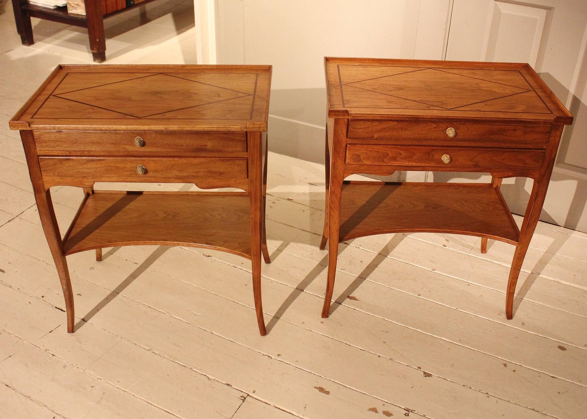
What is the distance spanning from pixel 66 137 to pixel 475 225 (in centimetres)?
143

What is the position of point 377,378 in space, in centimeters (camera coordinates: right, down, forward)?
(28, 57, 184)

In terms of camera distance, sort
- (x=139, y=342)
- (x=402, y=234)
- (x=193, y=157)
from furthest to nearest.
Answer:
(x=402, y=234)
(x=139, y=342)
(x=193, y=157)

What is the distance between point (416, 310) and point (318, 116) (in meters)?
1.25

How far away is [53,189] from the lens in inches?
110

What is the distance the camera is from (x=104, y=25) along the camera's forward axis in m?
4.73

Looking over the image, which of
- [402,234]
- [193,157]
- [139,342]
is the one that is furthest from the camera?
[402,234]

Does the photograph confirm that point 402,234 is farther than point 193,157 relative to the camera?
Yes

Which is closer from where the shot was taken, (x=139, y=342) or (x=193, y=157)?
(x=193, y=157)

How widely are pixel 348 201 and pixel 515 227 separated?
63 cm

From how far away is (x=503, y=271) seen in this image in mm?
2311

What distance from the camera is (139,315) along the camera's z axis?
206 centimetres

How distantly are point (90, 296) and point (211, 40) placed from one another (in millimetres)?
1539

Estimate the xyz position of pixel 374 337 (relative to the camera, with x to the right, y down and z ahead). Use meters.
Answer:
(0.30, 0.47, 1.99)

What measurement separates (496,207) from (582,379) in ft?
2.21

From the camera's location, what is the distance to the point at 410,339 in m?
1.98

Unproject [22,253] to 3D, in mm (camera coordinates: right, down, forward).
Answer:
(-1170, 191, 2344)

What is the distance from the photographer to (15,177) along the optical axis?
9.36 ft

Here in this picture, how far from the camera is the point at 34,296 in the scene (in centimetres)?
212

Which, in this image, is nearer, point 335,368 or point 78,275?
point 335,368

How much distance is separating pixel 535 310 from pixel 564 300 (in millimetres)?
145

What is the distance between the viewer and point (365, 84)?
1.87m

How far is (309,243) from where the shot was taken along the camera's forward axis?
8.02ft
